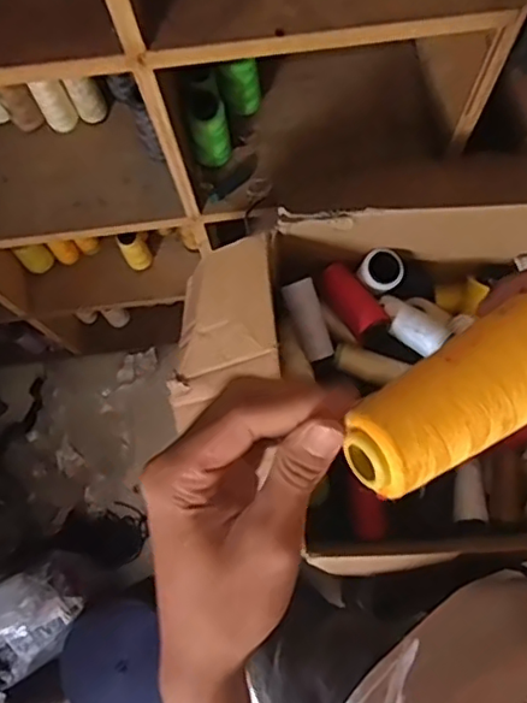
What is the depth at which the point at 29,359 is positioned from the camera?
1451 millimetres

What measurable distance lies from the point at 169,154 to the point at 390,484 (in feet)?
1.870

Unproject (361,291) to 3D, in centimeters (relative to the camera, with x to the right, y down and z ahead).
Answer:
(12.2, -7.4, 84.2)

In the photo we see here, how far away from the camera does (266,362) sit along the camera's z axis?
717 millimetres

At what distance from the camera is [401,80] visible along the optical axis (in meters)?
0.903

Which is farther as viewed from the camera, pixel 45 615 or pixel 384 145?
pixel 45 615

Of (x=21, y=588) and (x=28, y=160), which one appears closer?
(x=28, y=160)

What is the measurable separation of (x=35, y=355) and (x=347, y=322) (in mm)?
836

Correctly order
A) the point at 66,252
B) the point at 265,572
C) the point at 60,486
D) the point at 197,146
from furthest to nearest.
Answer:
the point at 60,486 → the point at 66,252 → the point at 197,146 → the point at 265,572

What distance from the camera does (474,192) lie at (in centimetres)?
86.7

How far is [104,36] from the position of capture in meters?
0.571

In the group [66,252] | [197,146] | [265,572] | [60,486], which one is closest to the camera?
[265,572]

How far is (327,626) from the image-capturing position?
2.464 ft

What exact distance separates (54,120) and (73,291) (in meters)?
0.386

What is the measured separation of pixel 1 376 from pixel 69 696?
25.73 inches

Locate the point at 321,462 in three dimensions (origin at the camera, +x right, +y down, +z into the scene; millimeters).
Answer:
(24, 46, 279)

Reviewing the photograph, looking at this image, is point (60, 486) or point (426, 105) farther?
point (60, 486)

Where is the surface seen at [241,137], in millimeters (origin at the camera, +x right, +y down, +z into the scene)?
(-29, -281, 909)

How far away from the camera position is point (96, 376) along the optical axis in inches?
58.36

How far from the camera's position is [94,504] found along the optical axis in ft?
4.434

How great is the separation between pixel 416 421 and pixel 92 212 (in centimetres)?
74.1

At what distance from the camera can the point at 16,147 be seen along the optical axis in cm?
91.8

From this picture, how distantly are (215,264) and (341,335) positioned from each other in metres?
0.195
